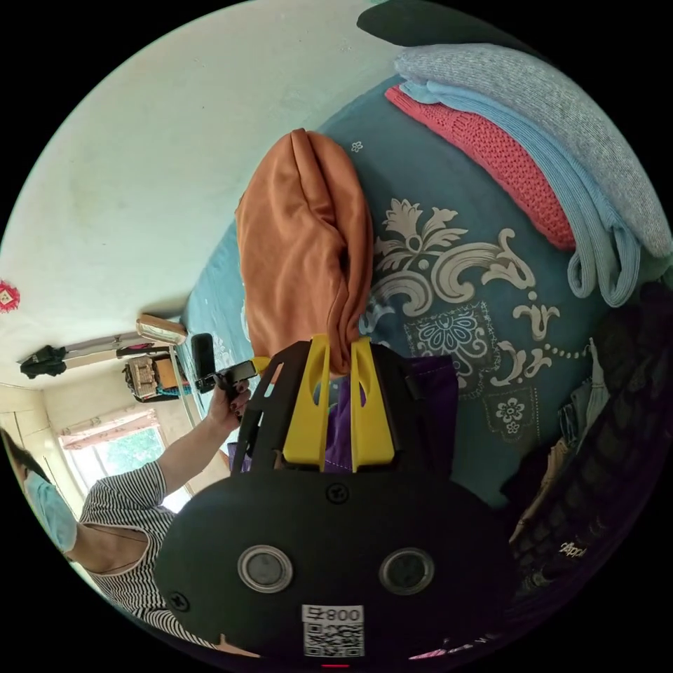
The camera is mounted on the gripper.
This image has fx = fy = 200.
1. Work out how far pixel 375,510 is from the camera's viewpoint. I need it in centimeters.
4.1 centimeters
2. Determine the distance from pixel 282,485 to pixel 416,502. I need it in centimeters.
3.8 centimeters
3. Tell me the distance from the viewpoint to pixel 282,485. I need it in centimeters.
4.6 centimeters
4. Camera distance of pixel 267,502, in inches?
1.6 inches
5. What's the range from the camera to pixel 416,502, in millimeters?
41 millimeters
